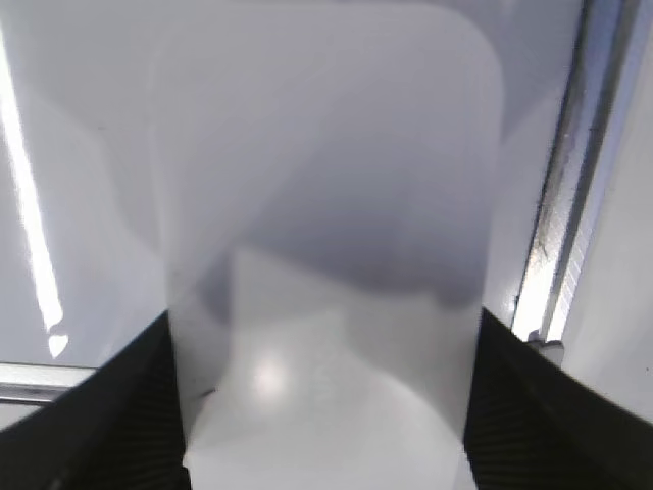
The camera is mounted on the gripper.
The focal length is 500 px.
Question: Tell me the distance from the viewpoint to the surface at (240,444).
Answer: around 10.5 cm

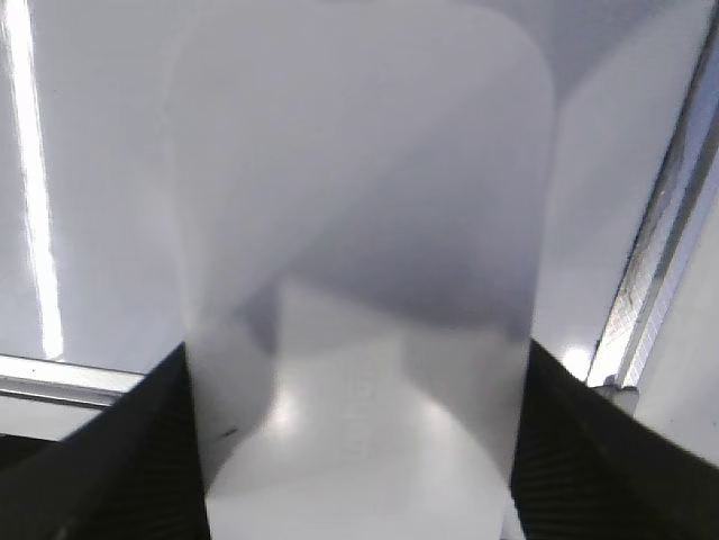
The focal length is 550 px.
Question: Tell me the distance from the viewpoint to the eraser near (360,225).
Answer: around 8.6 cm

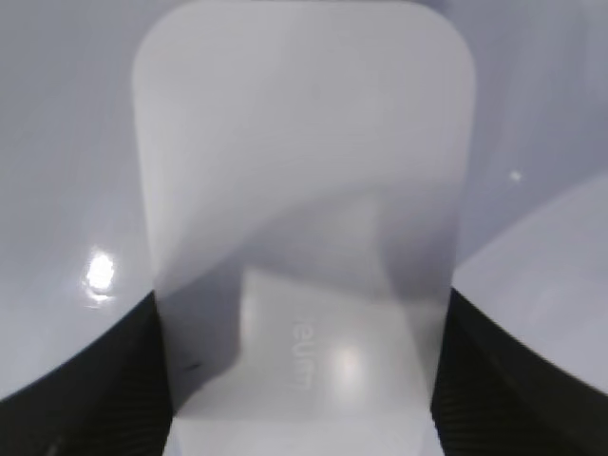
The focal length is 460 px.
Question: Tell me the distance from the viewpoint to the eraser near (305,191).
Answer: around 8.7 cm

